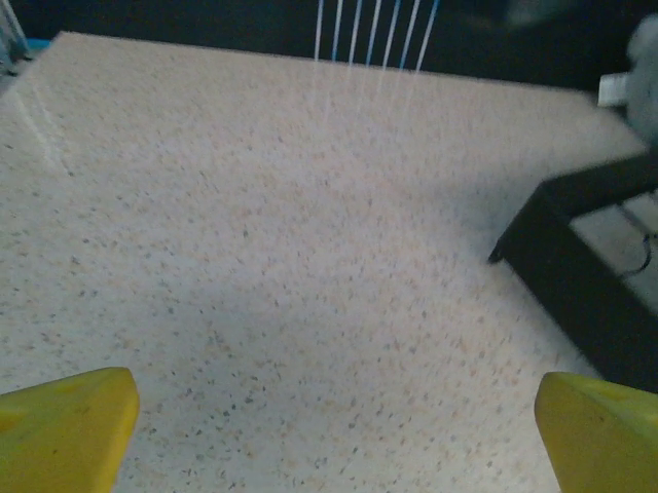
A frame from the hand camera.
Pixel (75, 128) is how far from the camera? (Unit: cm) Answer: 31 cm from the camera.
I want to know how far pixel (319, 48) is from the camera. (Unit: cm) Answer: Close to 41 cm.
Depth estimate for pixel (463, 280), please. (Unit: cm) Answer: Roughly 26 cm from the viewpoint.
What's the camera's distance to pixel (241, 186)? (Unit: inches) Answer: Around 12 in.
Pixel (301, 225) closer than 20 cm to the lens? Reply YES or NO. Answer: NO
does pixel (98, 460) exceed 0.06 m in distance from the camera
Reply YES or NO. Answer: YES
